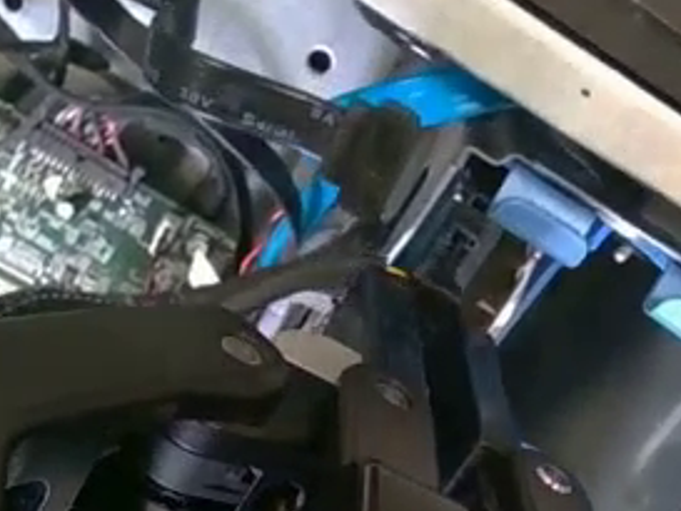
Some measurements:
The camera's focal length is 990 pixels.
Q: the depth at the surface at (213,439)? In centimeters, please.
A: ~10 cm
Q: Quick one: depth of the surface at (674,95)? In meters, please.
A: ~0.14 m
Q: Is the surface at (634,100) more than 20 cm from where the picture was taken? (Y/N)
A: N
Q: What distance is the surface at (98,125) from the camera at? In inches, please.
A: ~12 in
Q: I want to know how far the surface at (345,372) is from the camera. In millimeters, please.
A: ~124 mm
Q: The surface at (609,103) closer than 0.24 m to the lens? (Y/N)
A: Y
